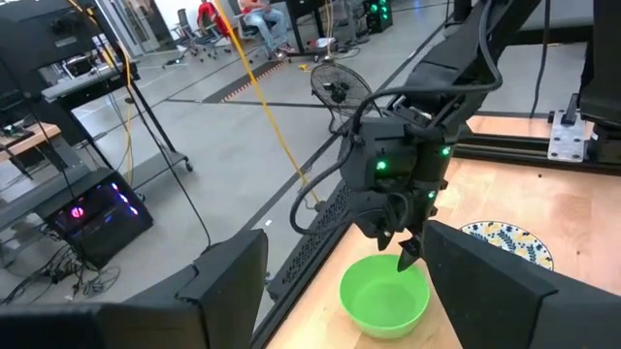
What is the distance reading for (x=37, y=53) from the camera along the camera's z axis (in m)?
1.992

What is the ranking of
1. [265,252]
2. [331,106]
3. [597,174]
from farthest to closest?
[331,106] → [597,174] → [265,252]

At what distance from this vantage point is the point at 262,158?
105.60 inches

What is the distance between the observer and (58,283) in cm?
210.2

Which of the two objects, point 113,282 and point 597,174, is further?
point 113,282

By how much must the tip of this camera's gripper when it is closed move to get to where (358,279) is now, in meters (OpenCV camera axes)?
(0.058, 0.135, 0.366)

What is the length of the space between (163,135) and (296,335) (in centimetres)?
279.9

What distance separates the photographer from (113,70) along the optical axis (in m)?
2.214

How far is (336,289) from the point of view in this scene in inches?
19.58

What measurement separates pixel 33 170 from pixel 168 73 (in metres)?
3.897

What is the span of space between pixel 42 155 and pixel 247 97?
7.483 feet

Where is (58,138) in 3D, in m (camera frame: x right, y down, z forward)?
(-1.702, -0.269, 2.074)

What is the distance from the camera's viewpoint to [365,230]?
1.228 ft

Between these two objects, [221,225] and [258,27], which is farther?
[258,27]

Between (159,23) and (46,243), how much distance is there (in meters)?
4.088

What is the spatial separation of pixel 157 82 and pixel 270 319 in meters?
5.808

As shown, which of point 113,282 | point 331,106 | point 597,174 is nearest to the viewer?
point 597,174

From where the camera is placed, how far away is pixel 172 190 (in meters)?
2.690

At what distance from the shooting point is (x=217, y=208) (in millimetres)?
2259

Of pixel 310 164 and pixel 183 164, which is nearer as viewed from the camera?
pixel 310 164

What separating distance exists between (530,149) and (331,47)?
4.374 metres

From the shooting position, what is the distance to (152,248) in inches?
84.22

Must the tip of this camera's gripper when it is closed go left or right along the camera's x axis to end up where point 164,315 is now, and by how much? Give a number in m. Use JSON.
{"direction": "left", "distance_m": 0.033}

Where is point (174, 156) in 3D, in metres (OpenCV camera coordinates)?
(-1.298, -0.204, 2.917)

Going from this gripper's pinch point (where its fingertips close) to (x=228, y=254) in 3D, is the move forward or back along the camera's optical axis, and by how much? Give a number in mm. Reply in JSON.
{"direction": "back", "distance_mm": 29}

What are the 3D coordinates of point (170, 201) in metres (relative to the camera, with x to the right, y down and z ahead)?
(-1.170, 0.186, 2.558)

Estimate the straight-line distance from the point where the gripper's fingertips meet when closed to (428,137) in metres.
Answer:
0.241
